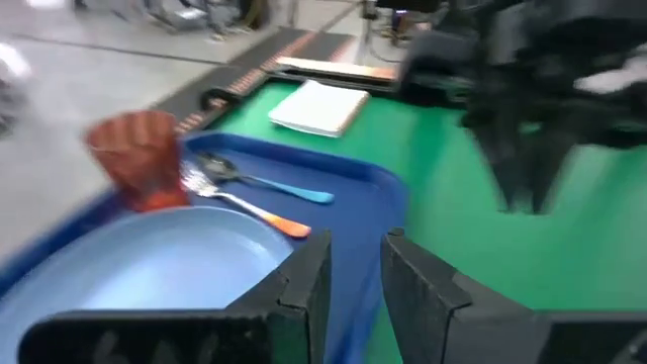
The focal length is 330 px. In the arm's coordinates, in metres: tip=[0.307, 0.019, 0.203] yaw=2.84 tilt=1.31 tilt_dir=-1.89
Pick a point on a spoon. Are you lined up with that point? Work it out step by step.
Spoon: at (220, 170)
Spot straight below the gripper: below the image
Error right in the image ≈ -0.163 m
Error up in the image ≈ 0.338 m
Image right, in the arm's axes = (cos(yaw), sin(yaw)) = (cos(2.84), sin(2.84)) = (-0.955, 0.297)
Image up, in the arm's axes = (-sin(yaw), cos(yaw)) = (-0.297, -0.955)
Move = error right × image right + error up × image up = -0.163 × (-0.955, 0.297) + 0.338 × (-0.297, -0.955) = (0.055, -0.371) m
Goal = tip + move = (0.307, 0.019) + (0.055, -0.371) = (0.362, -0.352) m
Length of the move = √(0.055² + (-0.371)²) = 0.375 m
Lined up (within 0.02 m)? 0.375 ≥ 0.02, so no
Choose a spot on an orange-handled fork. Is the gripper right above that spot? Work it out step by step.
Orange-handled fork: at (196, 181)
Spot straight below the gripper: below the image
Error right in the image ≈ -0.191 m
Error up in the image ≈ 0.312 m
Image right, in the arm's axes = (cos(yaw), sin(yaw)) = (cos(2.84), sin(2.84)) = (-0.955, 0.297)
Image up, in the arm's axes = (-sin(yaw), cos(yaw)) = (-0.297, -0.955)
Move = error right × image right + error up × image up = -0.191 × (-0.955, 0.297) + 0.312 × (-0.297, -0.955) = (0.090, -0.355) m
Goal = tip + move = (0.307, 0.019) + (0.090, -0.355) = (0.397, -0.336) m
Length of the move = √(0.090² + (-0.355)²) = 0.366 m
Lined up (within 0.02 m)? 0.366 ≥ 0.02, so no
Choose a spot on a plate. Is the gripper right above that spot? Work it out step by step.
Plate: at (178, 258)
Spot straight below the gripper: below the image
Error right in the image ≈ -0.167 m
Error up in the image ≈ 0.170 m
Image right, in the arm's axes = (cos(yaw), sin(yaw)) = (cos(2.84), sin(2.84)) = (-0.955, 0.297)
Image up, in the arm's axes = (-sin(yaw), cos(yaw)) = (-0.297, -0.955)
Move = error right × image right + error up × image up = -0.167 × (-0.955, 0.297) + 0.170 × (-0.297, -0.955) = (0.109, -0.212) m
Goal = tip + move = (0.307, 0.019) + (0.109, -0.212) = (0.416, -0.193) m
Length of the move = √(0.109² + (-0.212)²) = 0.238 m
Lined up (within 0.02 m)? 0.238 ≥ 0.02, so no
